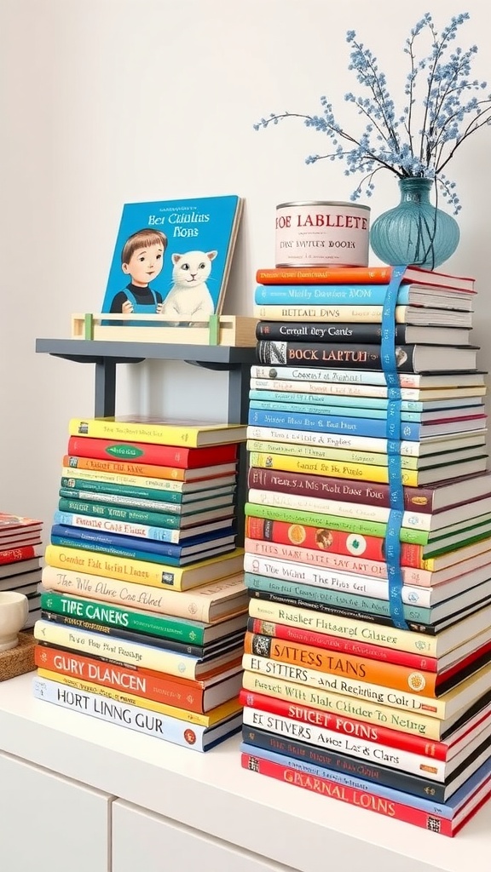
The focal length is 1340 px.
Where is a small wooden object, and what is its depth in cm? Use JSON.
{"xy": [166, 335], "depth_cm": 200.2}
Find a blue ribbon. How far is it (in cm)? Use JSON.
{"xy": [393, 449], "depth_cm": 161.2}
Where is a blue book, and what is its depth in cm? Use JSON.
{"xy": [140, 545], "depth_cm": 185.2}
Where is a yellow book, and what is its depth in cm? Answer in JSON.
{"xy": [127, 651], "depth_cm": 183.3}
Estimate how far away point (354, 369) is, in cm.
163.8
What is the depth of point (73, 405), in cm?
235.9
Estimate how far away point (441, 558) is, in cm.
160.0
